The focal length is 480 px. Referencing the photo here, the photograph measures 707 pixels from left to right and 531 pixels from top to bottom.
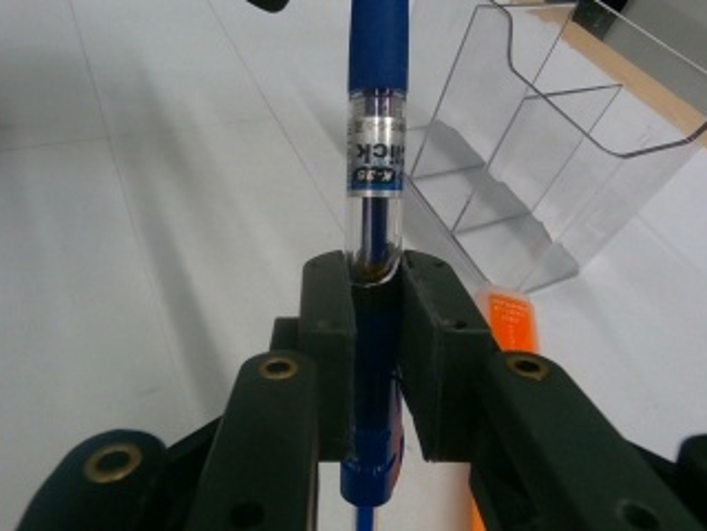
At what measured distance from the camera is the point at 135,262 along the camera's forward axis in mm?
197

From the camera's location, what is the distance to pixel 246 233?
0.722ft

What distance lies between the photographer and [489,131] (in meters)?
0.204

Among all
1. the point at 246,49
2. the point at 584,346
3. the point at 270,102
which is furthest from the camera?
the point at 246,49

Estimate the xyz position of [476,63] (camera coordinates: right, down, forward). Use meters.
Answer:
(0.051, -0.084, 0.201)

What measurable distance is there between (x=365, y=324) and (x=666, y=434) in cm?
17.5

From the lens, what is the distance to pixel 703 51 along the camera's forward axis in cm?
146.5

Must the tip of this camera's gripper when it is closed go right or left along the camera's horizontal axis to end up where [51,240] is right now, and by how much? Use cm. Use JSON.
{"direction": "left", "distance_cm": 13.0}

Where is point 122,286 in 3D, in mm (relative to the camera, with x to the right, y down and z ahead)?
(-93, 8, 189)

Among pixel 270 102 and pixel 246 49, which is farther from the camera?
pixel 246 49

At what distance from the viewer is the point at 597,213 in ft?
0.626

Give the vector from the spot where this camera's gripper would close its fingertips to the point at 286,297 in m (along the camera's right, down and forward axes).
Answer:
(-0.032, 0.007, 0.090)

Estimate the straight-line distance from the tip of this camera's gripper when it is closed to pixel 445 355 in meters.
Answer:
0.044

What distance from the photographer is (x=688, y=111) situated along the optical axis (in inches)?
7.54

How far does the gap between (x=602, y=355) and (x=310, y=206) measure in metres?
0.151

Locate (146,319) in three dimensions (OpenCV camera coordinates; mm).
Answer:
(-80, 21, 182)

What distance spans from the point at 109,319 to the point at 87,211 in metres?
0.059

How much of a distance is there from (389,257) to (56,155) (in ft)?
0.682

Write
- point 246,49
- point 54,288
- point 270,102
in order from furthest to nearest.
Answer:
point 246,49
point 270,102
point 54,288

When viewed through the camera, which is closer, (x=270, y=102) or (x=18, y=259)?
(x=18, y=259)

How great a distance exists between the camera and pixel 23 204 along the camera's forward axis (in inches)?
7.98

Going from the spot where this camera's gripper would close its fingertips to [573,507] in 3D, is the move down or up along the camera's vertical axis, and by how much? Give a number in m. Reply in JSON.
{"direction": "down", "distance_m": 0.017}

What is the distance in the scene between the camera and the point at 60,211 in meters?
0.205

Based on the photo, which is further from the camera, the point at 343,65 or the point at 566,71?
the point at 343,65

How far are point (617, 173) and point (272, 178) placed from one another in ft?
0.507

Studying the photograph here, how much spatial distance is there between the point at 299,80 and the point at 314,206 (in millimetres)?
115

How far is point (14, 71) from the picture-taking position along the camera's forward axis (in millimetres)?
255
